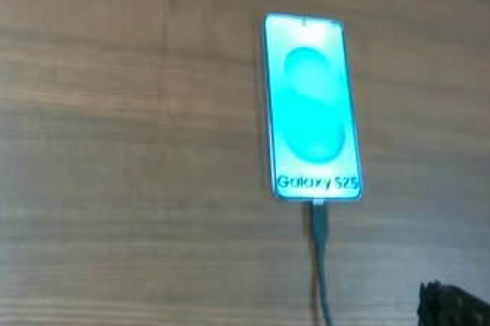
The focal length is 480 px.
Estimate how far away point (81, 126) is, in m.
0.321
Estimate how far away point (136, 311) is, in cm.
29.8
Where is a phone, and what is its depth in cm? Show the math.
Location: (312, 120)
Opposite edges: (309, 17), (318, 200)
Apparent size = sqrt((318 - 309)^2 + (200 - 17)^2) = 183 px
Real size ≈ 14.7 cm
Distance from the camera = focal length * real size / apparent size = 480 * 14.7 / 183 = 38.6 cm
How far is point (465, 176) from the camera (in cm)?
39.4
